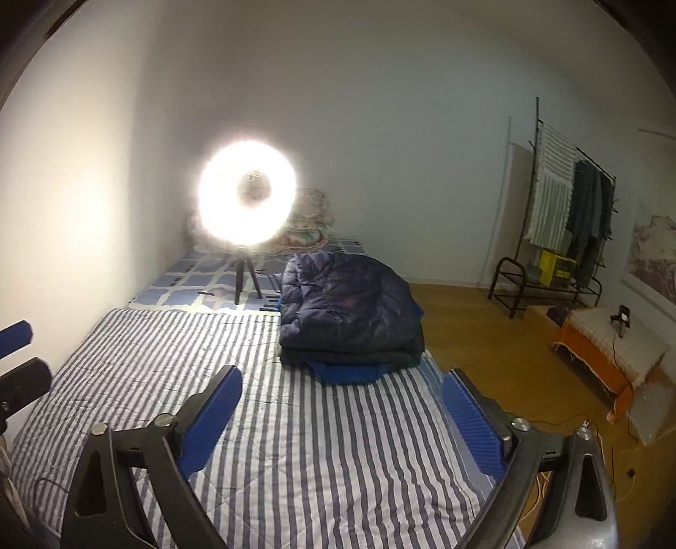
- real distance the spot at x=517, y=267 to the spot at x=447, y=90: 1.43 m
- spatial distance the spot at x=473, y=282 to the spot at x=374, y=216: 1.04 m
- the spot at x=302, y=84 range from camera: 1.26 m
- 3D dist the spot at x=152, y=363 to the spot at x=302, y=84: 1.68 m
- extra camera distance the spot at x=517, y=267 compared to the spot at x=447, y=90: 0.35 m
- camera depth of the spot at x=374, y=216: 1.69 m
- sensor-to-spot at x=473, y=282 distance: 2.00 m
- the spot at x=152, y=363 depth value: 0.46 m
